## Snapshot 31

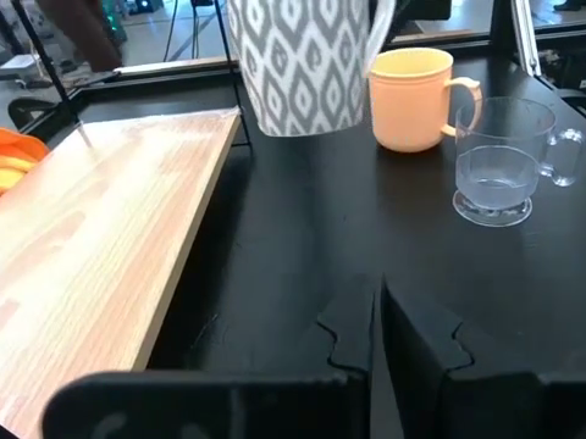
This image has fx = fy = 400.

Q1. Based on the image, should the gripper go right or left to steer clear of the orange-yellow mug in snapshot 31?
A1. left

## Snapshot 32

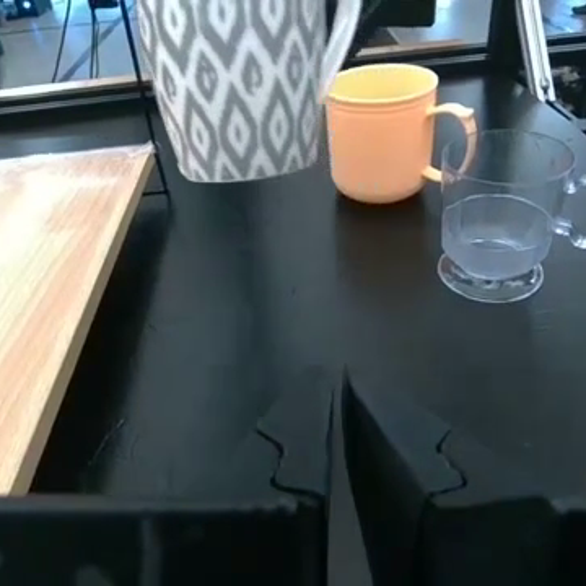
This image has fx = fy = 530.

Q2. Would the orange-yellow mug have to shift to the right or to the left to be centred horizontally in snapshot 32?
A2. left

